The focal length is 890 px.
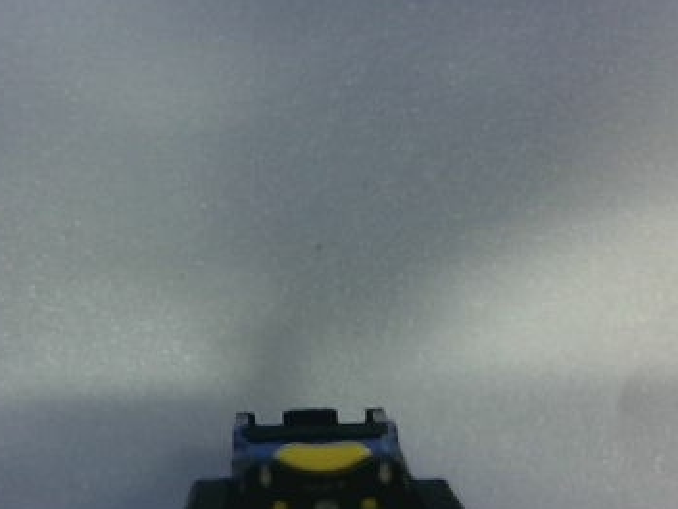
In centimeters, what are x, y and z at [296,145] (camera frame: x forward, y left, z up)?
(18.8, 0.9, 2.3)

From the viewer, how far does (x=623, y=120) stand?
0.202m

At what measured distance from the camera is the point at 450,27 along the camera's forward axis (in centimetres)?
19.1

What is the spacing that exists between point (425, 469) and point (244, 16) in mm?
107

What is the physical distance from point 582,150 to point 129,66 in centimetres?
10.0

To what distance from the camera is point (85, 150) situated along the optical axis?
179 millimetres

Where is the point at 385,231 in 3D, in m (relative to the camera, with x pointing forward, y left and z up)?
(0.195, -0.010, 0.005)

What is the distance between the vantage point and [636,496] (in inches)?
8.45

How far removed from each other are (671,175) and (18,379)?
0.488ft

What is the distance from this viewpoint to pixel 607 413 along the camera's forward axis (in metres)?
0.210

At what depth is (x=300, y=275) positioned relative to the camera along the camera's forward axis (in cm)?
19.2

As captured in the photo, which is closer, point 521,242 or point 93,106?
point 93,106

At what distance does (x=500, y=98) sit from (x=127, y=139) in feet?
0.263

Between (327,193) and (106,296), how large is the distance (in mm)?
52

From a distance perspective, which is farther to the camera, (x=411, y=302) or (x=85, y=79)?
(x=411, y=302)

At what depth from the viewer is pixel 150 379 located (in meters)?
0.188

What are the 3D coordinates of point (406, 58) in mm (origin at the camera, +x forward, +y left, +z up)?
(190, -14, 42)

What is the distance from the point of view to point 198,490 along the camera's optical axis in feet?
0.502

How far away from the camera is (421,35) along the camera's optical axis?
0.190 metres

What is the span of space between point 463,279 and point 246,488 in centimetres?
7.5
